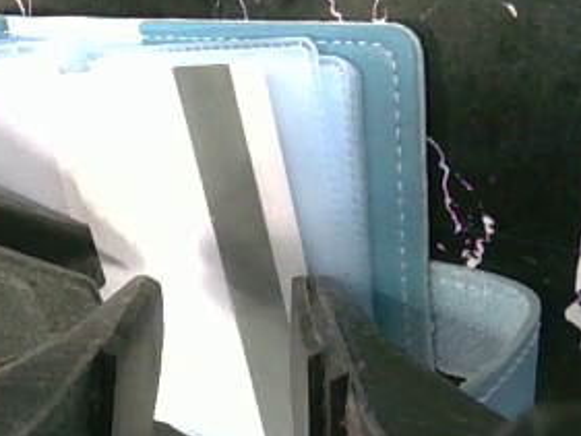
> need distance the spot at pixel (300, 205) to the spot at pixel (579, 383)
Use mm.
~55 mm
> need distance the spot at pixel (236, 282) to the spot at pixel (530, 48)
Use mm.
~73 mm
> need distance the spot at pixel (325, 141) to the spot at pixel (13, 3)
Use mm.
~89 mm
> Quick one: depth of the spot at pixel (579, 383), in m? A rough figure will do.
~0.13 m
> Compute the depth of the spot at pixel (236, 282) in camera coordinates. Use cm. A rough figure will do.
~16 cm
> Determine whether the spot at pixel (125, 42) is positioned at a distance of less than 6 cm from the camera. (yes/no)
No
